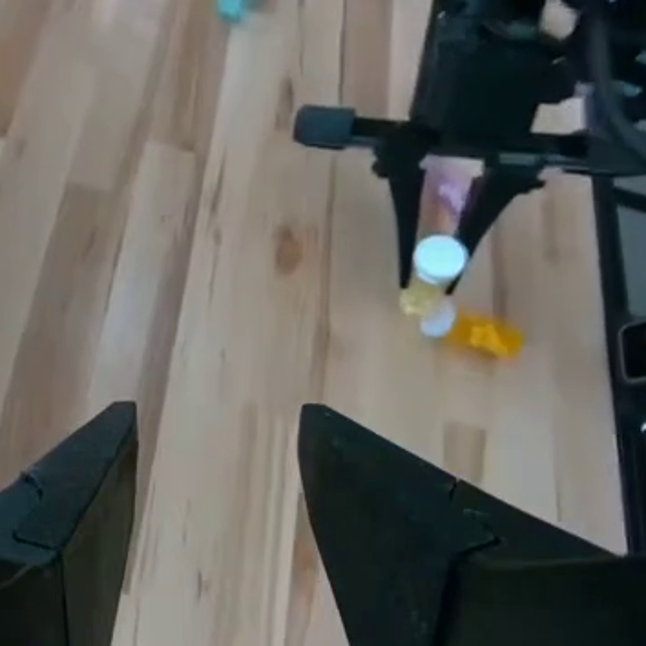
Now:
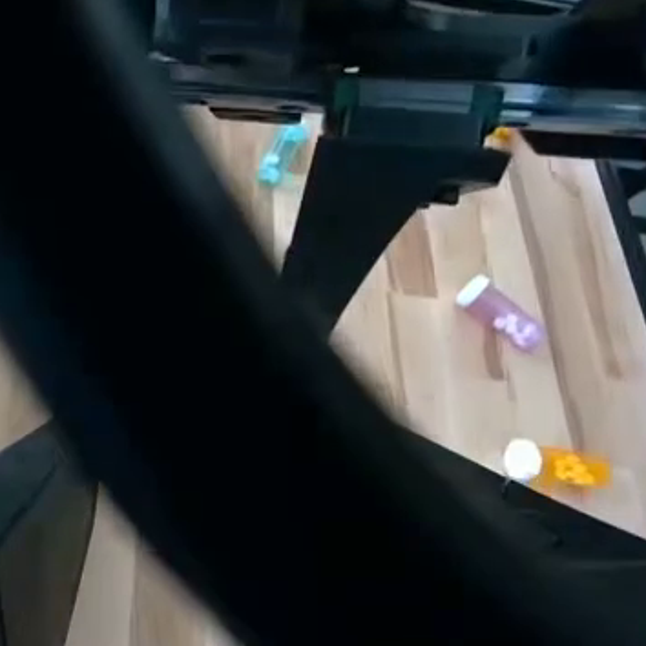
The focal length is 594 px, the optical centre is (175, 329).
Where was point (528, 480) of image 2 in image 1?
[439, 337]
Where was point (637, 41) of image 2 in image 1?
moved
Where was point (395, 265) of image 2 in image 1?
hidden
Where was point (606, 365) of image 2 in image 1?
[546, 251]
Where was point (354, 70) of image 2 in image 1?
moved
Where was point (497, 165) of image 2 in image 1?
moved
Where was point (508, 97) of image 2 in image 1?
moved
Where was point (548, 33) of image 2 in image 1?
moved
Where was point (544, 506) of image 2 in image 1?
on the gripper
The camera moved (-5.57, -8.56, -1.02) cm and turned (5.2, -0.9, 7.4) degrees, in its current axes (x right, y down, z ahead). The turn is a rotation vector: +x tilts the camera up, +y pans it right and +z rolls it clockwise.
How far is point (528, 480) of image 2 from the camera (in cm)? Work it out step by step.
In image 1: (439, 337)
Lens distortion: small
Corrected for the turn = (439, 337) rotated by (-5.2, 0.9, -7.4) degrees = (453, 356)
Parallax in y = 356 - 480 = -124 px
Pixels from centre = 356 - 329 = 27 px
Depth = (focal length · move down - pixels from centre · move ahead) / parallax = (594 · (-8.56) - 27 · (-1.02)) / (-124) = (-5084.64 - (-27.54)) / (-124) = -5057.1 / (-124) = 40.8 cm
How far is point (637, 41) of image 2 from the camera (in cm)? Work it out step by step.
In image 1: it moved, so can't triangulate
Depth by eye ≈ 10.2 cm
